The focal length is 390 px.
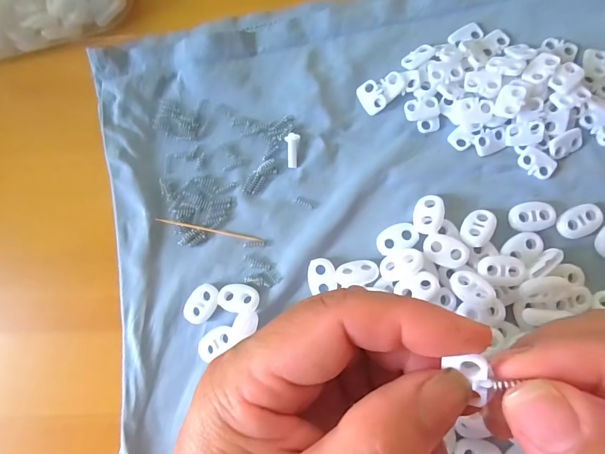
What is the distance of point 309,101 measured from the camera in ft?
0.726

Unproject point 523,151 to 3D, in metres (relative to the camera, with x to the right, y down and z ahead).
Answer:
(0.118, -0.040, 0.207)

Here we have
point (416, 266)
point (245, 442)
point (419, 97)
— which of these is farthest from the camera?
point (419, 97)

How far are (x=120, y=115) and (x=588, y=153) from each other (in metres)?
0.263

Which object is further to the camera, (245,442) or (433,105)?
(433,105)

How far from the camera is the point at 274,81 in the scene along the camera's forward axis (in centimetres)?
23.0

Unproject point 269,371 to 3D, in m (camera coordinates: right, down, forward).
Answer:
(-0.009, 0.039, 0.104)

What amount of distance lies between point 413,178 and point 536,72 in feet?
0.272

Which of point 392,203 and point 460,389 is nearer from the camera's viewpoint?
point 460,389

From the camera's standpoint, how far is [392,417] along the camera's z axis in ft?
0.331

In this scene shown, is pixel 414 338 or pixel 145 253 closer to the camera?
pixel 414 338

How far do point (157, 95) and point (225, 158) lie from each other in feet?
0.193

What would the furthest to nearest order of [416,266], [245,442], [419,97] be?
[419,97]
[416,266]
[245,442]

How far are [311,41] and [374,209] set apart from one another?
0.108m

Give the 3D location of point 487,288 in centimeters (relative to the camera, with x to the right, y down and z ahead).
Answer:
(8.9, 2.9, 18.7)

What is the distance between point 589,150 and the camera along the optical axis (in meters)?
0.206

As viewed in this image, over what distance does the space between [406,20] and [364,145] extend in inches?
3.06

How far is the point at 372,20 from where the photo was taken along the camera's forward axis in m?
0.226

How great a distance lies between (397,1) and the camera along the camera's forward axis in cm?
22.5

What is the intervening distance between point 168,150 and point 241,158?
45 mm

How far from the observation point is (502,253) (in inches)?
7.89

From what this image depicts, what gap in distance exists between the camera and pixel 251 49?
9.10 inches

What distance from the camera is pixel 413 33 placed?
225 mm
